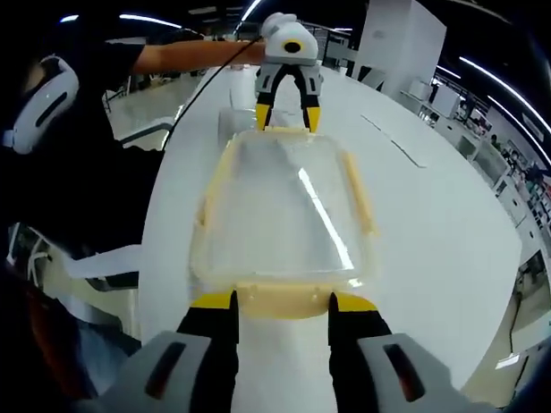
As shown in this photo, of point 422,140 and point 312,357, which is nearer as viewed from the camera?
point 312,357

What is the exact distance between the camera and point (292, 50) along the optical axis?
194 millimetres

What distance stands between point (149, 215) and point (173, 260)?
0.084m

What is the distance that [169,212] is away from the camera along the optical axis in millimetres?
228

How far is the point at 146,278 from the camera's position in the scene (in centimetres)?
16.5

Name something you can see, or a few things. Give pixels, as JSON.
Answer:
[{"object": "clear storage box", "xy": [237, 122]}, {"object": "lid", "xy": [283, 209]}]

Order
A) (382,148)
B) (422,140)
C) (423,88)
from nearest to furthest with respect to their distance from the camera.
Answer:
1. (382,148)
2. (422,140)
3. (423,88)

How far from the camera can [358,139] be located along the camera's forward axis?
1.365 feet

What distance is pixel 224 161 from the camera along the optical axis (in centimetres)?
20.5

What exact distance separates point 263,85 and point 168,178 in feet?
0.678

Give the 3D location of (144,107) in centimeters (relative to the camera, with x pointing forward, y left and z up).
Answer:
(258.8, 251.0, 189.6)

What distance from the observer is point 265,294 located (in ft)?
0.373

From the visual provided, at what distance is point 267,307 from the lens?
0.112 m

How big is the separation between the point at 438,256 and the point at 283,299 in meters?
0.272

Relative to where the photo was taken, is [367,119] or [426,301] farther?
[367,119]

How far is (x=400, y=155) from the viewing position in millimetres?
401

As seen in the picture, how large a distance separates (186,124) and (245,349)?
469 mm

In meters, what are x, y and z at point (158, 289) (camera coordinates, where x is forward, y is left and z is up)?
(0.161, 0.127, -0.087)
